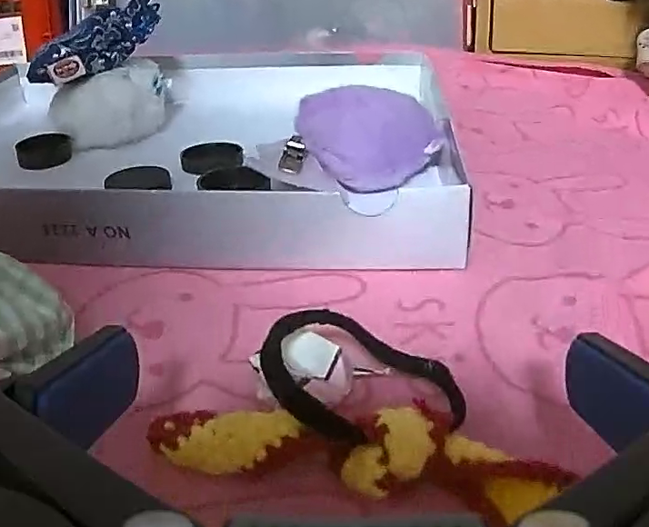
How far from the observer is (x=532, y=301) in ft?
0.781

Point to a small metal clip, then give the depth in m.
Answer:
(290, 154), 0.307 m

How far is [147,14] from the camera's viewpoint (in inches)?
14.74

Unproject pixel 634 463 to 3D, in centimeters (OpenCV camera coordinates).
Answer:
(3.4, 2.3, 6.8)

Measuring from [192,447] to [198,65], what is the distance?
33.6 centimetres

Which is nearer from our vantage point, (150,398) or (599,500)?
(599,500)

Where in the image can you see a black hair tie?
[367,384]

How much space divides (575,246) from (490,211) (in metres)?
0.047

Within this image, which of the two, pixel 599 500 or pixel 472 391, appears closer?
pixel 599 500

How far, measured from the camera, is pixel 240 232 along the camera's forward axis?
252mm

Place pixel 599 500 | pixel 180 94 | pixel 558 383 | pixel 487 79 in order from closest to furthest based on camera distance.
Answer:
pixel 599 500
pixel 558 383
pixel 180 94
pixel 487 79

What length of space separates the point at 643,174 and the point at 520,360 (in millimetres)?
182

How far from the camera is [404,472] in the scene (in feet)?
0.502

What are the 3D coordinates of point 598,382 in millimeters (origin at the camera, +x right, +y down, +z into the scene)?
(47, 22, 110)

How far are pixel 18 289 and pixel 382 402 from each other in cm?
11.0

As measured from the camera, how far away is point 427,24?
20.62 inches

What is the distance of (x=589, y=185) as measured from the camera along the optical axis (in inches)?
12.78

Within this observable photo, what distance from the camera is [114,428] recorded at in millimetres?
188

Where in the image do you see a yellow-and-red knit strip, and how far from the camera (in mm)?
(367,452), 157 mm

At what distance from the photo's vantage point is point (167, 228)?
0.828 ft
